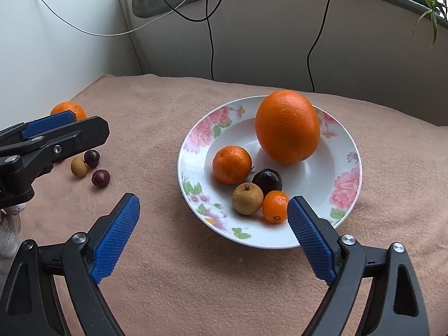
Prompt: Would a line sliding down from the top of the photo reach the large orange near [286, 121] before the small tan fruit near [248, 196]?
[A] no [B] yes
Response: B

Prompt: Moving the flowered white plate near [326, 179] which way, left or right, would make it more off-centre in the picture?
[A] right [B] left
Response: A

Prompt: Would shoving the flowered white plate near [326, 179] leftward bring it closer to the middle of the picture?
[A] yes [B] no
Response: A

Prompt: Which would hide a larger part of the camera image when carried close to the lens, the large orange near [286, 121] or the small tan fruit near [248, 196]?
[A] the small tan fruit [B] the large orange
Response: B

